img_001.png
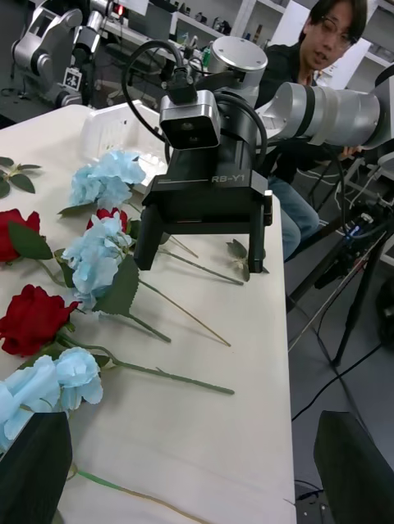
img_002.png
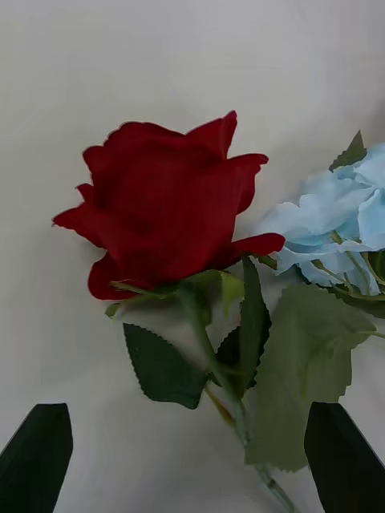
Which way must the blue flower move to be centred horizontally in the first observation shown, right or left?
Right.
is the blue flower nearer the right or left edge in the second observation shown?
Right.
